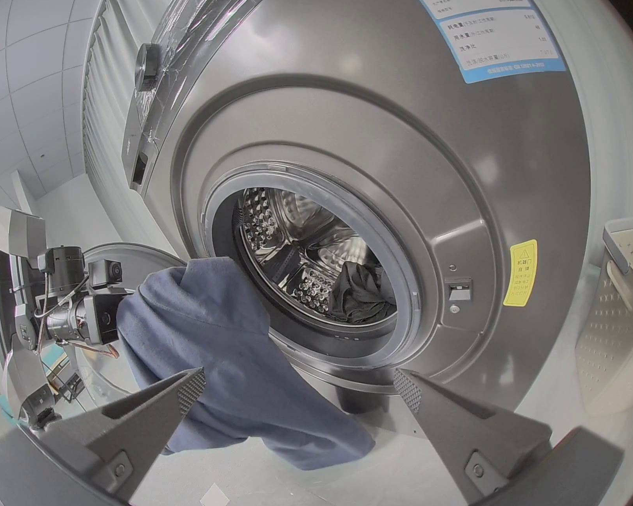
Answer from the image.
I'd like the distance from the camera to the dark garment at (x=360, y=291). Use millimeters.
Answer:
Estimated at 380 millimeters.
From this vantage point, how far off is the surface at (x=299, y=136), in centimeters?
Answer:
The camera is 14.4 centimeters from the surface at (x=299, y=136).
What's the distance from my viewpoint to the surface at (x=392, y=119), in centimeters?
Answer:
The surface at (x=392, y=119) sits about 10.7 centimeters away.
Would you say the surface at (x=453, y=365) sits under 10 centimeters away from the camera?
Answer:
no
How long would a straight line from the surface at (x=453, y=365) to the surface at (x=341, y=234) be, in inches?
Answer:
~15.4 inches
